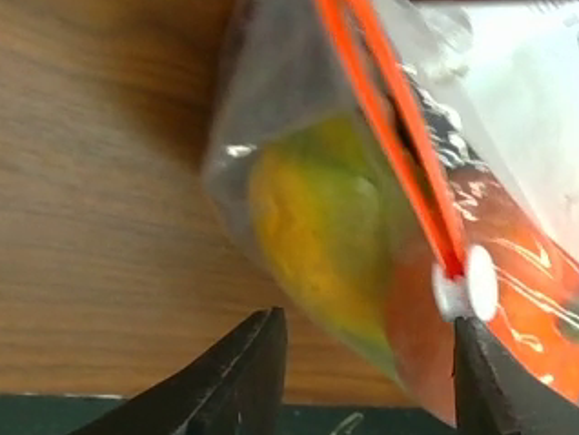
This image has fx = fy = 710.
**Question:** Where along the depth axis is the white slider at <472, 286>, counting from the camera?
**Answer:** 16.3 centimetres

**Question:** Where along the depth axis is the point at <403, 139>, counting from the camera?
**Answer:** 16.0 centimetres

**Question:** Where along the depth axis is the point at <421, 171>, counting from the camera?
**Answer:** 16.0 centimetres

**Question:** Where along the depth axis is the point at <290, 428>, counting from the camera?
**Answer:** 40.2 centimetres

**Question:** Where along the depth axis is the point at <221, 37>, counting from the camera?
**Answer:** 29.1 centimetres

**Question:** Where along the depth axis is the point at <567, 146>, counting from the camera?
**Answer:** 18.1 centimetres

